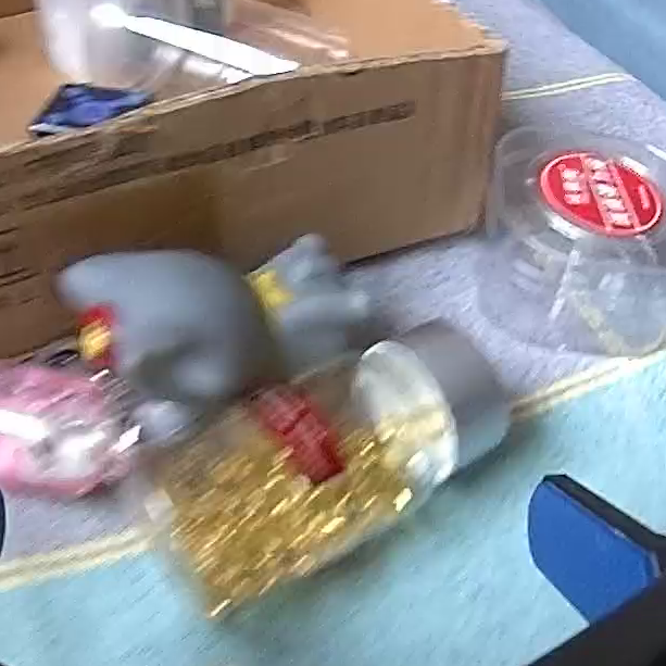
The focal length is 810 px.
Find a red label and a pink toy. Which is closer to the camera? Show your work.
Red label: pixel (601, 195), depth ≈ 24.8 cm
Pink toy: pixel (44, 441), depth ≈ 20.1 cm
Compare the depths: 20.1 < 24.8
Closer to the camera: pink toy
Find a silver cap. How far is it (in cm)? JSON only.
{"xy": [466, 391], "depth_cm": 19.3}
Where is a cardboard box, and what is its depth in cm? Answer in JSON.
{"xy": [166, 167], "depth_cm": 21.8}
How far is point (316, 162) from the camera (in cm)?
23.5
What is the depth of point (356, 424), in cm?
18.5
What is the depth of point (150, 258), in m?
0.211
